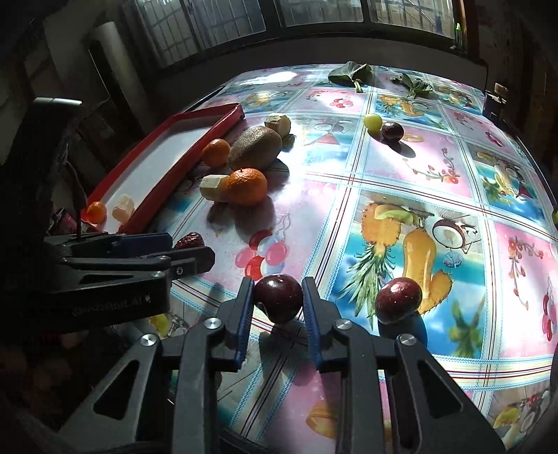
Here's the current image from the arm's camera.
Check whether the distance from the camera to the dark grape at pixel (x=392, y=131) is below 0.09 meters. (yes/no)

No

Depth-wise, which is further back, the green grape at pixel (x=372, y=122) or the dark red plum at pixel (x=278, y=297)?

Farther: the green grape

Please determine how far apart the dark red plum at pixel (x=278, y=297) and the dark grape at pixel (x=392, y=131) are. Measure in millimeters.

I'd say 219 millimeters.

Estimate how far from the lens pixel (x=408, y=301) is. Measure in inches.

The camera is 3.6 inches from pixel (x=408, y=301).

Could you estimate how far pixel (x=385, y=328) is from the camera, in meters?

It's 0.107 meters away.

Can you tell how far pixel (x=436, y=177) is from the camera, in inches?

The camera is 6.6 inches from pixel (x=436, y=177).

